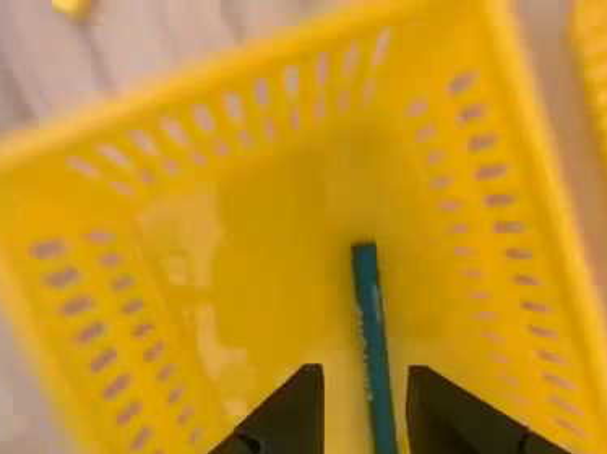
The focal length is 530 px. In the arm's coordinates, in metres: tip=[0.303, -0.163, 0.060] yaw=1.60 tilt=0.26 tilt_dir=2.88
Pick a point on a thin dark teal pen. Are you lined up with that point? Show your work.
Thin dark teal pen: at (372, 365)
Spot straight below the gripper: (342, 335)
Offset right in the image ~ 0.009 m
Offset up in the image ~ -0.008 m
Image right, in the arm's axes = (cos(yaw), sin(yaw)) = (cos(1.60), sin(1.60)) = (-0.029, 1.000)
Image up, in the arm's axes = (-sin(yaw), cos(yaw)) = (-1.000, -0.029)
Move = offset right * image right + offset up * image up = 0.009 * (-0.029, 1.000) + (-0.008) * (-1.000, -0.029) = (0.008, 0.009) m
Goal = tip + move = (0.303, -0.163) + (0.008, 0.009) = (0.311, -0.154) m
Distance to move = sqrt(0.008**2 + 0.009**2) = 0.012 m
Lined up (within 0.02 m)? 0.012 < 0.02, so yes
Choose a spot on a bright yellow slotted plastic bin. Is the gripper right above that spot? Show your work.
Bright yellow slotted plastic bin: at (132, 326)
Spot straight below the gripper: (342, 335)
Offset right in the image ~ -0.058 m
Offset up in the image ~ 0.007 m
Image right, in the arm's axes = (cos(yaw), sin(yaw)) = (cos(1.60), sin(1.60)) = (-0.029, 1.000)
Image up, in the arm's axes = (-sin(yaw), cos(yaw)) = (-1.000, -0.029)
Move = offset right * image right + offset up * image up = -0.058 * (-0.029, 1.000) + 0.007 * (-1.000, -0.029) = (-0.005, -0.058) m
Goal = tip + move = (0.303, -0.163) + (-0.005, -0.058) = (0.298, -0.221) m
Distance to move = sqrt((-0.005)**2 + (-0.058)**2) = 0.058 m
Lined up (within 0.02 m)? 0.058 >= 0.02, so no
